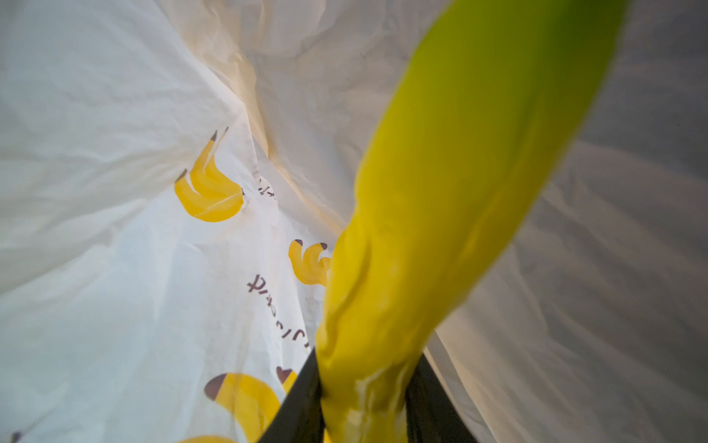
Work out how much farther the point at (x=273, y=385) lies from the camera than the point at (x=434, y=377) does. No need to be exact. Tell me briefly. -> Estimated 3 inches.
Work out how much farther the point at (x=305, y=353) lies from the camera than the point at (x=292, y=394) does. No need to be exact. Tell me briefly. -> Estimated 4 inches.
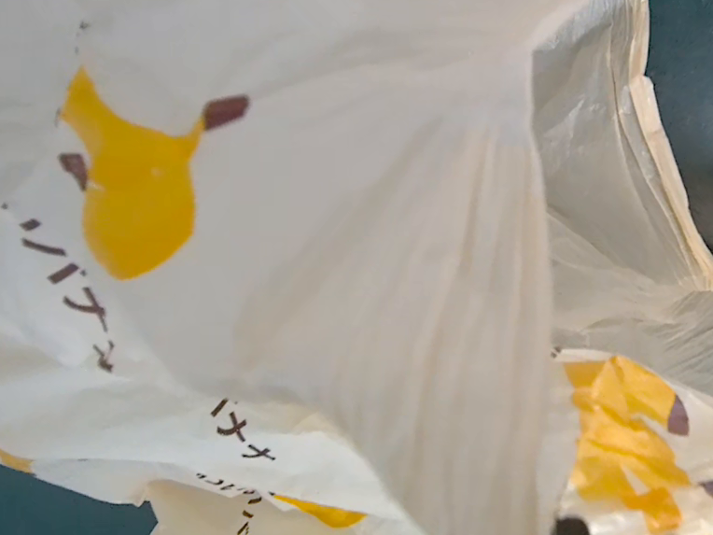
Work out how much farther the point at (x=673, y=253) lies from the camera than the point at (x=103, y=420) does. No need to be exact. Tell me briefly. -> Estimated 2 inches.
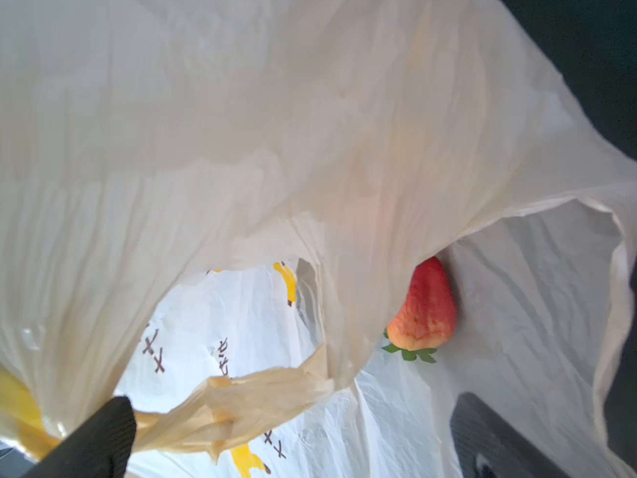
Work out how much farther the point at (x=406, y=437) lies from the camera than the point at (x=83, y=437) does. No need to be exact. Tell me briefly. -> Estimated 8 inches.
